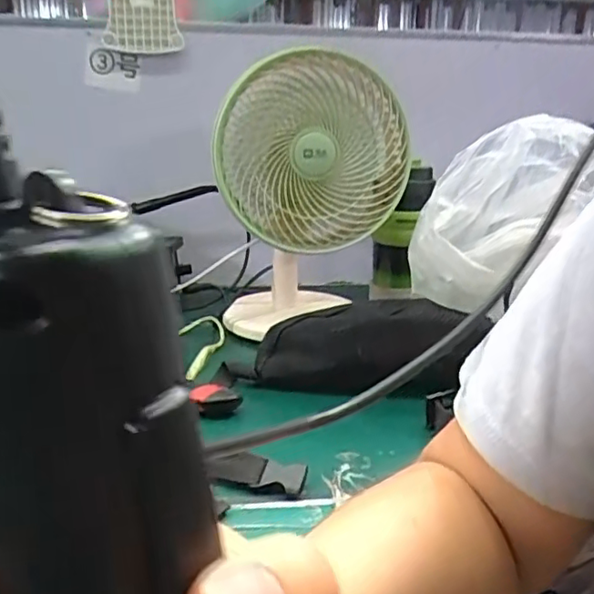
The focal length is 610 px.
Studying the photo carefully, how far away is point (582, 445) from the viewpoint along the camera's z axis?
0.898ft

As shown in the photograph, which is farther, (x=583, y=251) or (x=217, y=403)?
(x=217, y=403)

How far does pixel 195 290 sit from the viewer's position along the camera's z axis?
0.879 meters

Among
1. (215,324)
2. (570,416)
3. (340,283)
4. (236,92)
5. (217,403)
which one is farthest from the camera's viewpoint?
(340,283)

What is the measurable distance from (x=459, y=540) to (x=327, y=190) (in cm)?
49.4

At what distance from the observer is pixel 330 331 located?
0.636 metres

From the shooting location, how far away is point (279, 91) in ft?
2.250

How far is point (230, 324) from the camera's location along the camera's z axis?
795mm

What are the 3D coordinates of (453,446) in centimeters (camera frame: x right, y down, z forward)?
(8.6, 8.2, 33.3)

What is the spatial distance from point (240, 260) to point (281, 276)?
9.2cm

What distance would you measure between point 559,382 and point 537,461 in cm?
3.9

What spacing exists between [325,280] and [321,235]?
0.936ft

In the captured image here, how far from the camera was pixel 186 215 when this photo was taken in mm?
887

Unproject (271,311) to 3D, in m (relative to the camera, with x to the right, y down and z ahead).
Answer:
(-0.034, 0.019, 0.823)

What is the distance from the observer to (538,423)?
283 millimetres

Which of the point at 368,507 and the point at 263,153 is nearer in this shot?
the point at 368,507

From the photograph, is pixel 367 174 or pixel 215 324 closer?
pixel 367 174

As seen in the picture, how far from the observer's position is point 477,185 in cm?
69.2

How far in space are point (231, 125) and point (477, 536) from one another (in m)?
0.512

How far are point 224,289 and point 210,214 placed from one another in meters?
0.115

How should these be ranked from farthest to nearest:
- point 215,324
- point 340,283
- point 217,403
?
point 340,283 > point 215,324 > point 217,403

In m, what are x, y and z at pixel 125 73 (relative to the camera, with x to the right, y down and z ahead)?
(-0.263, -0.342, 0.928)

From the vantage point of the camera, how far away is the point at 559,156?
0.668 m
